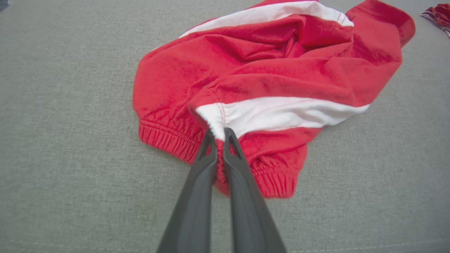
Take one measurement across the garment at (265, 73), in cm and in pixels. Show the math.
Physical size ≈ 18.0 cm
Edge pixels: (181, 36), (355, 113)
Size in the image = √((355 − 181)² + (113 − 36)²) = 190 px
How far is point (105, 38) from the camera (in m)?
0.204
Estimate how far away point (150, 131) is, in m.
0.141
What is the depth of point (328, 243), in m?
0.133
